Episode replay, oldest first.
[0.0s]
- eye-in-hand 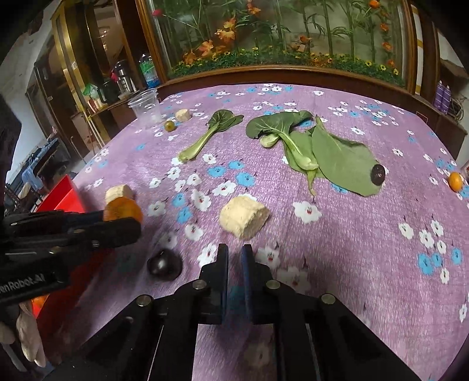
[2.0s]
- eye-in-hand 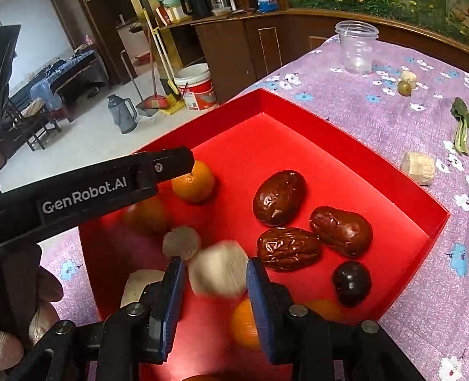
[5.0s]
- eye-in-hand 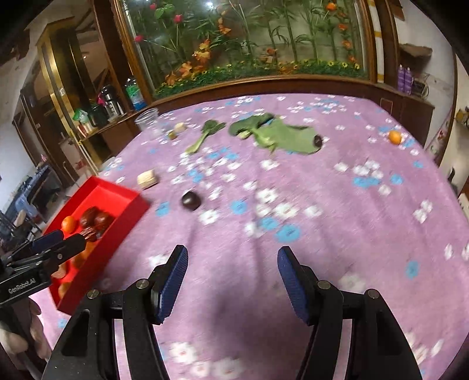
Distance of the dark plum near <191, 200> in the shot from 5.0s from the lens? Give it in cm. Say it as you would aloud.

Twenty-three centimetres.

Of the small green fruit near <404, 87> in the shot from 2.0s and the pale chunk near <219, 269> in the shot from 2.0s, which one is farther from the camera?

The small green fruit.

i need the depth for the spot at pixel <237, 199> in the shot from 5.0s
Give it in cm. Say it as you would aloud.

Twenty-four centimetres.

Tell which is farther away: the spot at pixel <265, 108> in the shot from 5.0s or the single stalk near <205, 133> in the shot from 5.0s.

The spot at pixel <265, 108> in the shot from 5.0s.

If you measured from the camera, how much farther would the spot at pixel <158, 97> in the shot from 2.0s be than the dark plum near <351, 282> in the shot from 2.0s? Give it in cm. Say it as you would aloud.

One hundred ninety-five centimetres.

